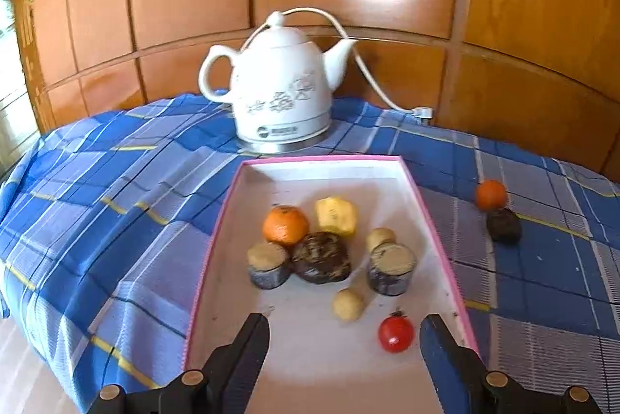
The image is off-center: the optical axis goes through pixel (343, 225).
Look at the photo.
Find the kettle in the camera frame (x right, y down, z forward) and report its coordinates in centimeters.
(-7.9, -19.9, 34.7)

